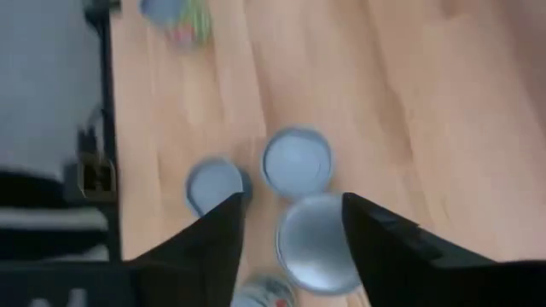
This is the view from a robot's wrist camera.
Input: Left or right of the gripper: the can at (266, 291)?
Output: Left, no doubt.
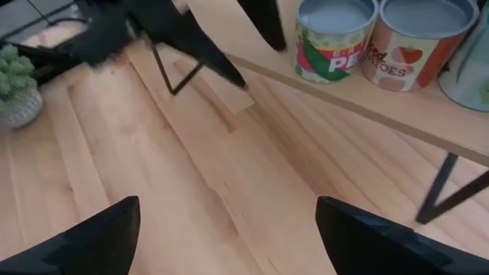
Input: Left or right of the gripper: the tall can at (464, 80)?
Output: Right, no doubt.
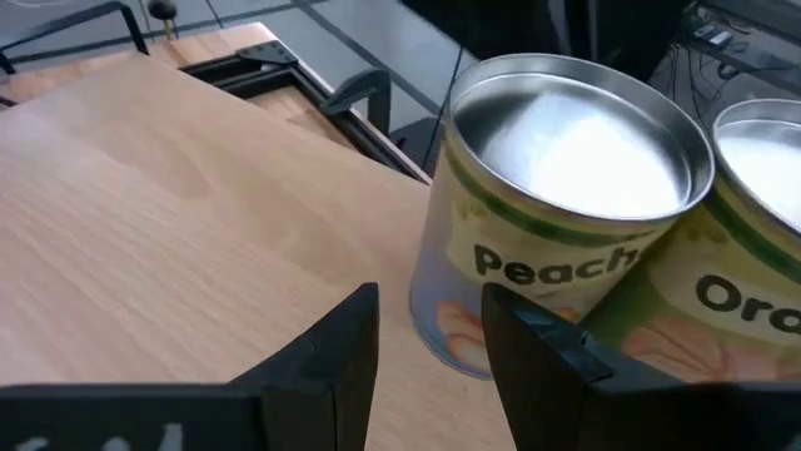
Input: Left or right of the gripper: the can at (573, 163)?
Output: Right, no doubt.
